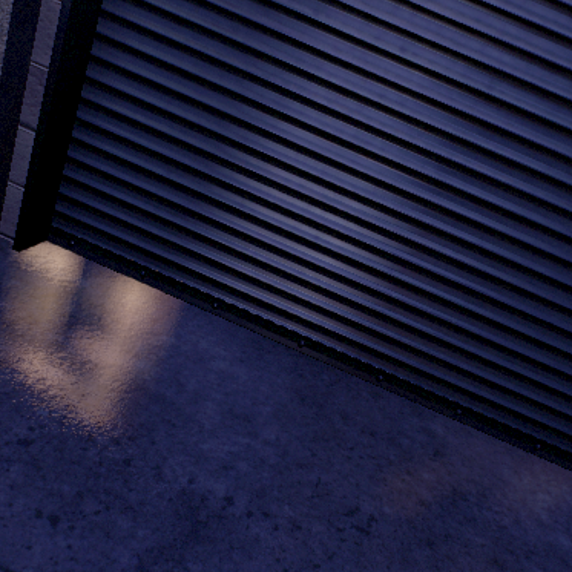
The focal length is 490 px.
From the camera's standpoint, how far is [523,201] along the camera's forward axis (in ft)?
7.88

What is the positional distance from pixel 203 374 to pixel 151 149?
119 cm

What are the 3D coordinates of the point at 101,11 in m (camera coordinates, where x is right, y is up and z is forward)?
(-0.89, 1.31, 2.32)

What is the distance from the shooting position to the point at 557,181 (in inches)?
92.8

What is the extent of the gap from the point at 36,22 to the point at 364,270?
1.94 meters

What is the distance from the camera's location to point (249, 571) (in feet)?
4.63

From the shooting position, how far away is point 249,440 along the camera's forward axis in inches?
75.7

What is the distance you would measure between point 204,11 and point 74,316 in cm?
153

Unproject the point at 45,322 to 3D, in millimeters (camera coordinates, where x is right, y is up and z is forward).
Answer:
(-1042, -160, 2057)

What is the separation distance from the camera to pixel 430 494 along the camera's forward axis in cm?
210

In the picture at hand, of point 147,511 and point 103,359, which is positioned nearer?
point 147,511

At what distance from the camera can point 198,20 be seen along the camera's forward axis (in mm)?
2294

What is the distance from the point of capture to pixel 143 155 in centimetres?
252

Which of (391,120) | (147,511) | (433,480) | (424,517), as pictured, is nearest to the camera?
(147,511)

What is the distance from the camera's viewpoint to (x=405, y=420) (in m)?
2.57

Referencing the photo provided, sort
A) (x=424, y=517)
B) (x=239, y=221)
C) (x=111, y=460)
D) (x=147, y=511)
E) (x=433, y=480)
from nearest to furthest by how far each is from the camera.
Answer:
(x=147, y=511), (x=111, y=460), (x=424, y=517), (x=433, y=480), (x=239, y=221)

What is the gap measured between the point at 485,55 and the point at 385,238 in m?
0.91

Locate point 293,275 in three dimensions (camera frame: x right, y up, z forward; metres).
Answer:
(0.03, 0.05, 2.64)

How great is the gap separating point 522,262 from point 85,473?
7.11ft

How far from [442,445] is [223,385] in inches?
46.0

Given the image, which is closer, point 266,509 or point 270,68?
point 266,509

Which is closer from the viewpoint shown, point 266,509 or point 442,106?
point 266,509

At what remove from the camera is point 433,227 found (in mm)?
2484
